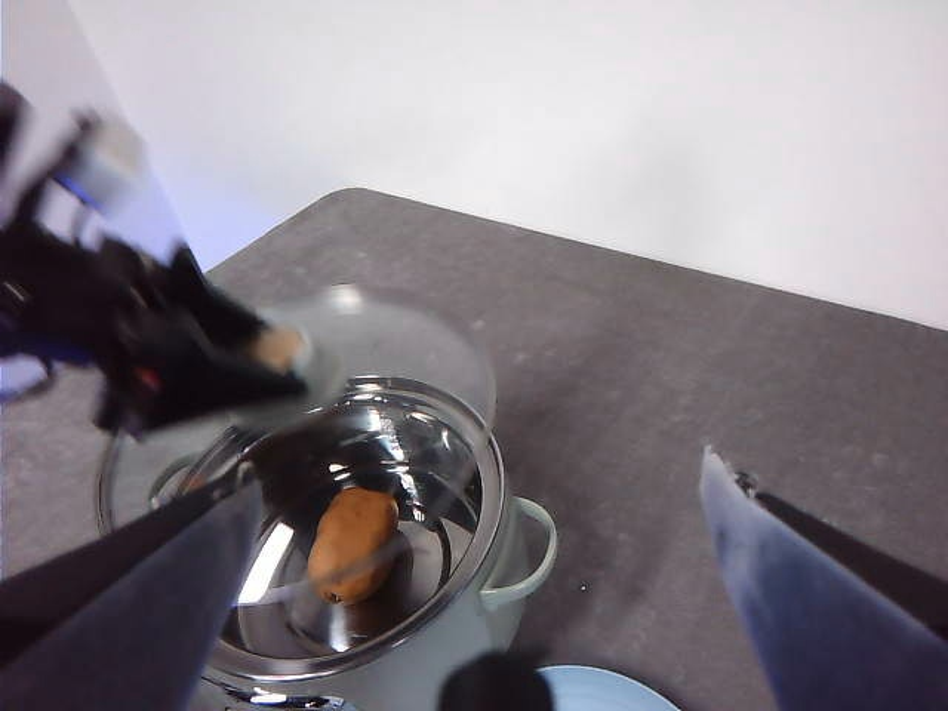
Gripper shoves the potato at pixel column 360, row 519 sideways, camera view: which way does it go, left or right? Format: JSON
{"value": "left"}
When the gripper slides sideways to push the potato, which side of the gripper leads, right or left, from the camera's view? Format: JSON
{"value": "left"}
